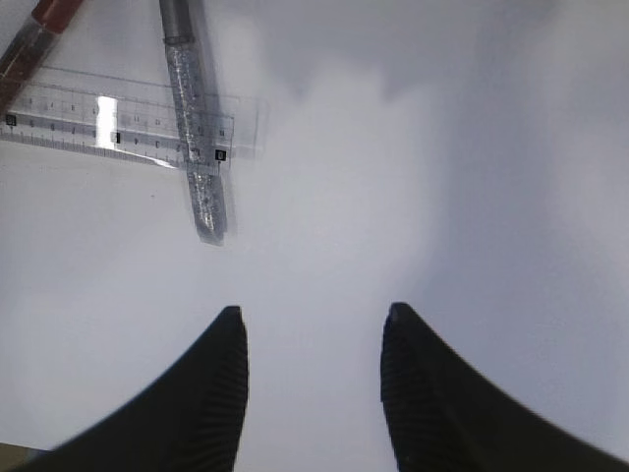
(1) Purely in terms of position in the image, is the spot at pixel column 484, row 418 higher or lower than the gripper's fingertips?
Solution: lower
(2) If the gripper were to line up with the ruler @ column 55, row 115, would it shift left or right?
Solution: left
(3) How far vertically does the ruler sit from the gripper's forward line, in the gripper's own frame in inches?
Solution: up: 0.8 inches
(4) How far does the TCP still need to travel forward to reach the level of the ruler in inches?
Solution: about 5.4 inches
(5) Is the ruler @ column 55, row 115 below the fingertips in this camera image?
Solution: no
